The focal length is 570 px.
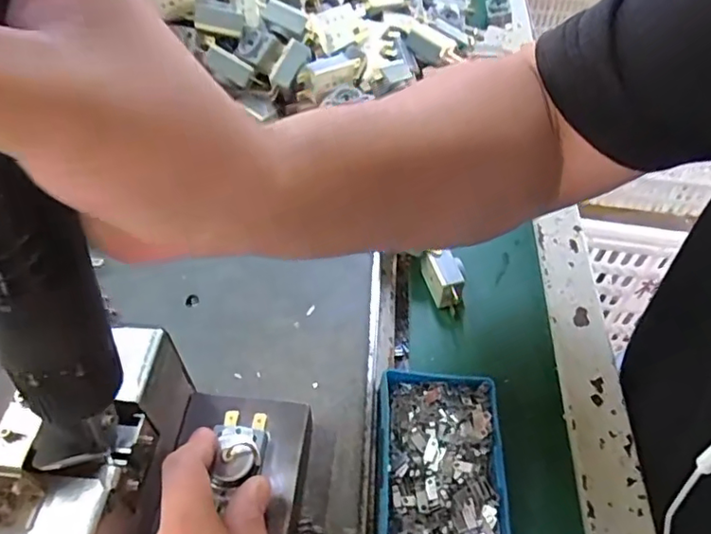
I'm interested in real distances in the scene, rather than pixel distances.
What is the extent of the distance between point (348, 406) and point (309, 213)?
17.6 cm

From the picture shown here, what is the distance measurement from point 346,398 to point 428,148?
16.6cm

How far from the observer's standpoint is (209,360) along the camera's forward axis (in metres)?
0.344

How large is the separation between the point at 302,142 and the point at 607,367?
29.3cm

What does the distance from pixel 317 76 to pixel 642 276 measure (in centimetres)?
48.9

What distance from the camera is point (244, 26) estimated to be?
47.2cm

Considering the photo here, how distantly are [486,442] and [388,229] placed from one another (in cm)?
16.3

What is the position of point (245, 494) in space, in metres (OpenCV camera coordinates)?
(-0.051, 0.105, 0.258)

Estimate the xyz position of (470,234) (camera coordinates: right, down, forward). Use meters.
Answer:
(0.059, -0.017, 0.298)

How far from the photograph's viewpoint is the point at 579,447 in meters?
0.351

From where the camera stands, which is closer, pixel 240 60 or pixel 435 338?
pixel 435 338

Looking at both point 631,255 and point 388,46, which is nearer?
point 388,46

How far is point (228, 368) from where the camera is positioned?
34.4 cm

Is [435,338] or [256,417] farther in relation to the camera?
[435,338]

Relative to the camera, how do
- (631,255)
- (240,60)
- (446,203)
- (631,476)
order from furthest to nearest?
(631,255) → (240,60) → (631,476) → (446,203)

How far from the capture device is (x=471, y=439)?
0.338 metres

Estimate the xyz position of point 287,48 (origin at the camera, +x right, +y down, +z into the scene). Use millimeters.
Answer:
(-53, -170, 459)

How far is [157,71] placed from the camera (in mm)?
139

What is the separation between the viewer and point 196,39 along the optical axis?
474 mm

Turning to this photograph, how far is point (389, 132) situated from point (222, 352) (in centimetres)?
18.5

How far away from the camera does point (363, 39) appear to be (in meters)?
0.518

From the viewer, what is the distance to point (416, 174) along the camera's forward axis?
0.229 m

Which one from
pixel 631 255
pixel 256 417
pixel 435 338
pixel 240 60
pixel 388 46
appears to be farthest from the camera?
pixel 631 255
